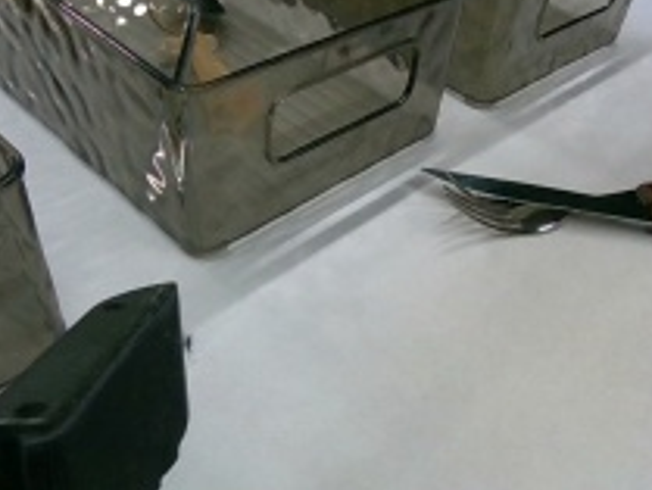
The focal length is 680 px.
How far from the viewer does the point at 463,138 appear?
0.346 m

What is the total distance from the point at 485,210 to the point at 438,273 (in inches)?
1.87

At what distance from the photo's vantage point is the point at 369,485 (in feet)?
0.673

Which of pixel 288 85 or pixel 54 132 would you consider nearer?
pixel 288 85

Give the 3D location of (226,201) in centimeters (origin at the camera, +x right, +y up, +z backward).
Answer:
(-3.7, 1.6, -25.8)

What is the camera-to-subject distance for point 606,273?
0.919 ft

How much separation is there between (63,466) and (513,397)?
19.2cm

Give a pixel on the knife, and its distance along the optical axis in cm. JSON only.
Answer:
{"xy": [541, 195], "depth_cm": 30.7}

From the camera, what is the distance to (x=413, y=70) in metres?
0.300

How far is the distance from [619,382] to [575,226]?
0.086 m

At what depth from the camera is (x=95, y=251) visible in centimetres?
27.2

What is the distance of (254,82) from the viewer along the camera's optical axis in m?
0.232

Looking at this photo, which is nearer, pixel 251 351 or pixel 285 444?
pixel 285 444

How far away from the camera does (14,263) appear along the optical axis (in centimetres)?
19.6

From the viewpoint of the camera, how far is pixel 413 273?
0.273m

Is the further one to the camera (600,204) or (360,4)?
(360,4)

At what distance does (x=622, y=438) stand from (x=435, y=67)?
17.9cm

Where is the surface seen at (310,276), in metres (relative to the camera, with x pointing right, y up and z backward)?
(-0.006, -0.012, -0.269)
